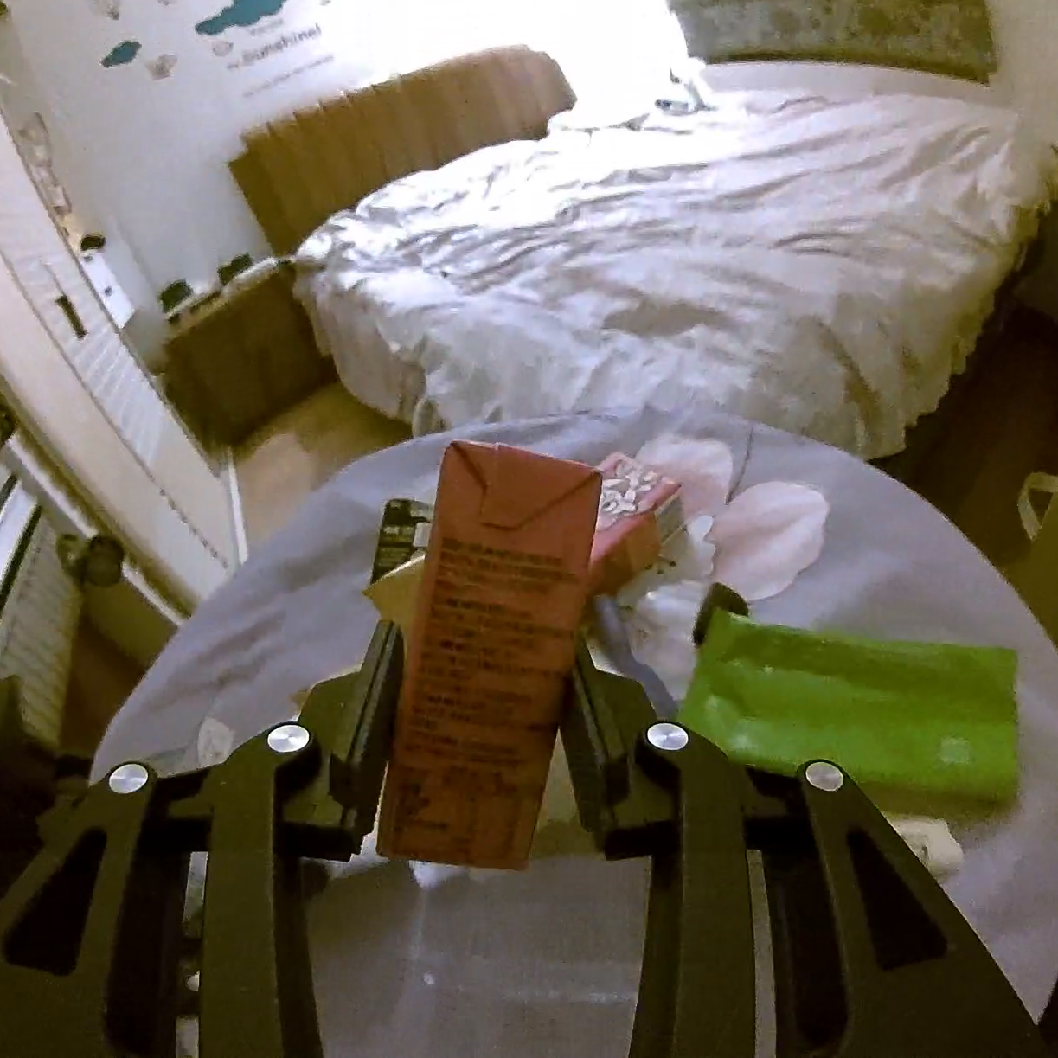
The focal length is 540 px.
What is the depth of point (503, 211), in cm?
141.3
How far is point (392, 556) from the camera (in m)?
0.326
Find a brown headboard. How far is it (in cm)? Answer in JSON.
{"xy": [308, 165], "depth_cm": 178.2}
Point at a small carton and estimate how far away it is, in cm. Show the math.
Location: (490, 653)
Edge pixels: (409, 644), (567, 673)
Apparent size = sqrt((567 - 409)^2 + (673 - 644)^2) = 161 px
True size: about 3.2 cm
Distance from the camera = focal length * true size / apparent size = 540 * 3.2 / 161 = 10.7 cm
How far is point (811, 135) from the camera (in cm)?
97.1
